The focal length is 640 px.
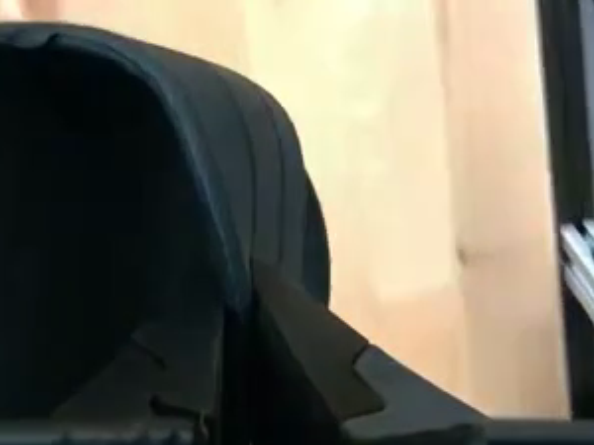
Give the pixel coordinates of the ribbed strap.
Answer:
[238, 220]

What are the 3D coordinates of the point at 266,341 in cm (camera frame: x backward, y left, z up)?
(-8.2, 0.4, -1.5)

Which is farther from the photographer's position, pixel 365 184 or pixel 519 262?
pixel 519 262

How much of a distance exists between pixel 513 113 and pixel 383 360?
0.948 ft

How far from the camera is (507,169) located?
34.3 cm

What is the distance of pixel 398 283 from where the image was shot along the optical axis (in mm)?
332

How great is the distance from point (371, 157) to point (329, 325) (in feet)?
0.778

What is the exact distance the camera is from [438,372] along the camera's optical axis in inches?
13.79

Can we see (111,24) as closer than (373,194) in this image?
Yes

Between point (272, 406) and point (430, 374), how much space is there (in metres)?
0.283

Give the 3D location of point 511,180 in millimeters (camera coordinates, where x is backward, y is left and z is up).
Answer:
(-345, -105, 22)

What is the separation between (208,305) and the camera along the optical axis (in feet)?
0.286

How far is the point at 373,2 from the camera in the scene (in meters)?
0.300

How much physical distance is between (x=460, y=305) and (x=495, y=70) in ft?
0.389

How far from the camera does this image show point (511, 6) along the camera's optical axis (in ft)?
1.070

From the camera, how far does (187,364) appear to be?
0.070 meters

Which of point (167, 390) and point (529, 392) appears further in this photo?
point (529, 392)

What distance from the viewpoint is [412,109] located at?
1.041ft
